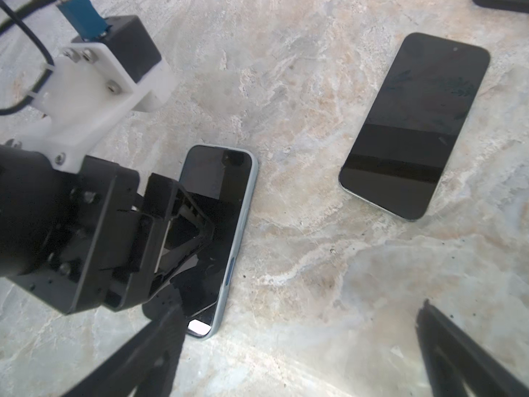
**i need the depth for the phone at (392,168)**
In this image, the depth of the phone at (392,168) is roughly 0.192 metres.

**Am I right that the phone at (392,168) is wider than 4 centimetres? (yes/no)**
Yes

